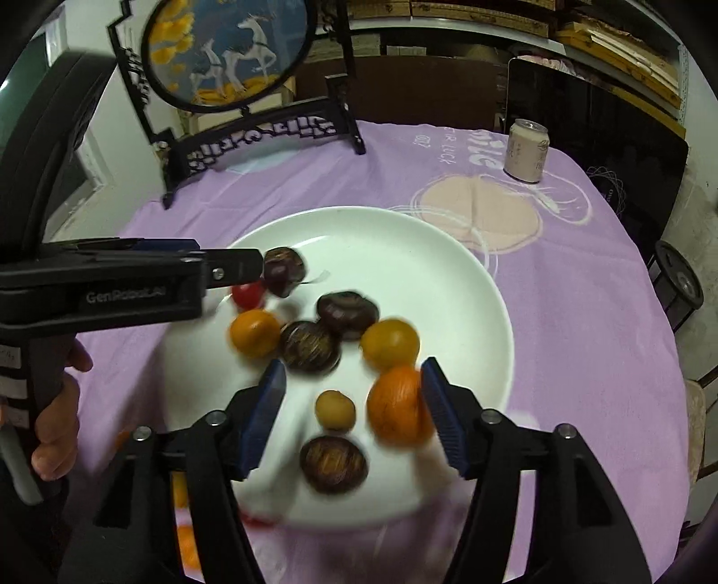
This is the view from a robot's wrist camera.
How far away from the viewer does pixel (280,155) sit, in millimeters?
Around 464 mm.
Is pixel (453,512) nearer than 200 mm to the camera or not?
Yes.
Where along the depth axis is pixel (422,467), counting from the camera, in millimeters?
Roughly 131 mm.
What's the distance from my viewpoint to pixel (442,252), in millimeters?
Its depth is about 221 mm.
